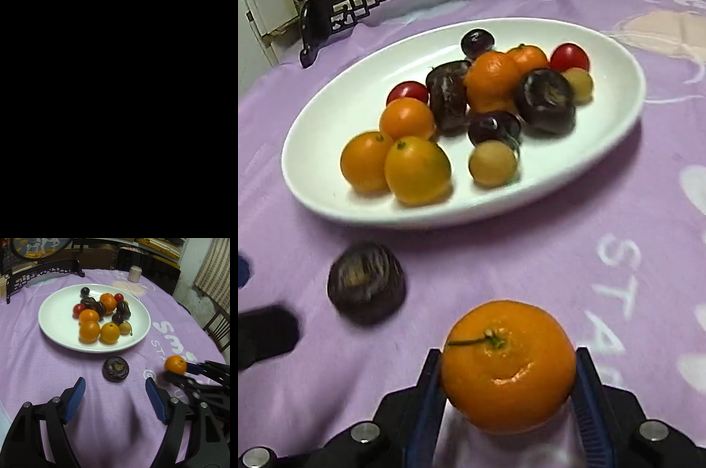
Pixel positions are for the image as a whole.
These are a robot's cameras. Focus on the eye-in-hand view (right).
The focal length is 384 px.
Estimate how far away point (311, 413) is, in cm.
15.0
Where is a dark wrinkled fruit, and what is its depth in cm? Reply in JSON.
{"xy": [366, 282], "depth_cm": 16.7}
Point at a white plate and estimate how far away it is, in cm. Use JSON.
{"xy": [310, 148], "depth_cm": 24.5}
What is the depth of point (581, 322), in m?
0.161
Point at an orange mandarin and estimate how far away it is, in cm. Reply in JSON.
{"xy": [510, 366], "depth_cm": 9.7}
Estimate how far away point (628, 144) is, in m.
0.226
